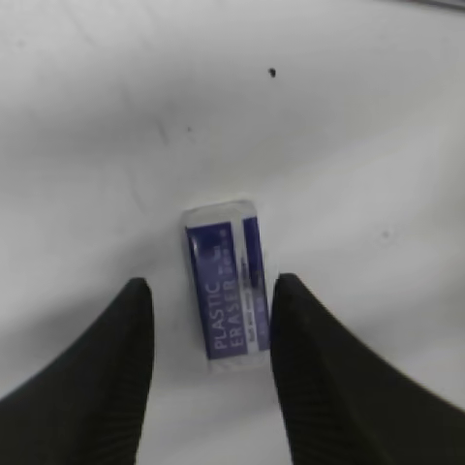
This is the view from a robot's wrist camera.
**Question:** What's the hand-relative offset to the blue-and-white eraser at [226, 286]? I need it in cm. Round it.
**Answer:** 0 centimeters to the right, 0 centimeters up and 1 centimeter forward

